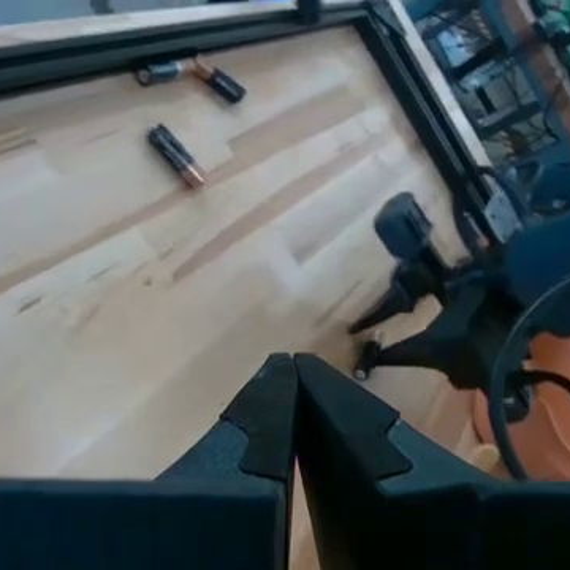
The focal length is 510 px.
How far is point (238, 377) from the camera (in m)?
0.33
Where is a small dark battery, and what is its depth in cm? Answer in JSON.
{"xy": [165, 72], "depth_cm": 36.5}
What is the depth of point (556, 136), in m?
1.46
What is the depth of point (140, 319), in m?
0.30
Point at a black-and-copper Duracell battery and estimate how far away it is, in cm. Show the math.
Position in the image: (162, 140)
Endpoints: (152, 129), (201, 182)
Size in the image = sqrt((201 - 152)^2 + (182 - 129)^2) = 72 px
Real size ≈ 4.8 cm
Depth = focal length * real size / size in the image = 510 * 4.8 / 72 = 34.0 cm
